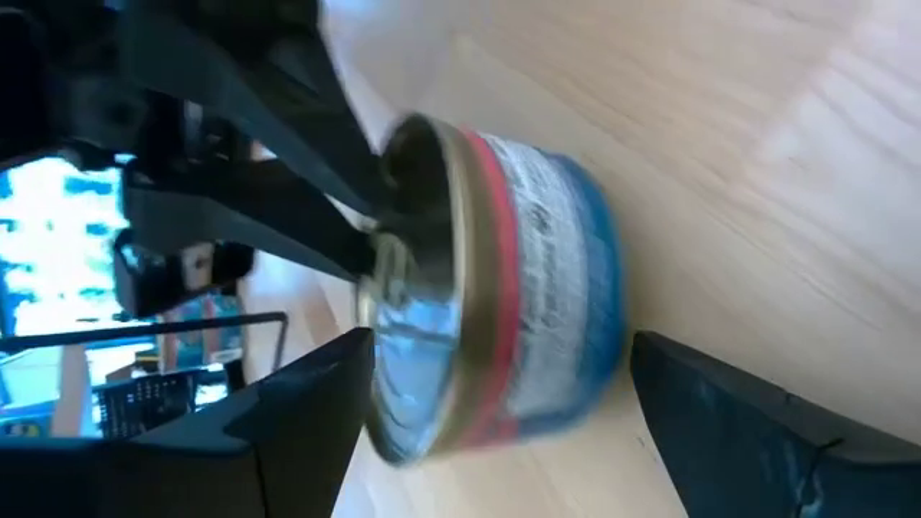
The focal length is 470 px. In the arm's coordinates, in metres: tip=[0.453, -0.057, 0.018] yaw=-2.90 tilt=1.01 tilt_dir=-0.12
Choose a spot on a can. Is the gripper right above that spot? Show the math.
Can: pixel (491, 295)
Where the gripper would land: (592, 330)
Error right in the image ≈ 0.015 m (measured parallel to the ground, though from here the point appears left of the landing spot)
Error up in the image ≈ 0.014 m
Image right, in the arm's axes = (cos(yaw), sin(yaw)) = (cos(-2.90), sin(-2.90)) = (-0.971, -0.239)
Image up, in the arm's axes = (-sin(yaw), cos(yaw)) = (0.239, -0.971)
Move = error right × image right + error up × image up = 0.015 × (-0.971, -0.239) + 0.014 × (0.239, -0.971) = (-0.011, -0.017) m
New position = tip + move = (0.453, -0.057) + (-0.011, -0.017) = (0.442, -0.074) m
Length of the move = √((-0.011)² + (-0.017)²) = 0.02025 m
Lined up (within 0.02 m)? 0.02025 ≥ 0.02, so no
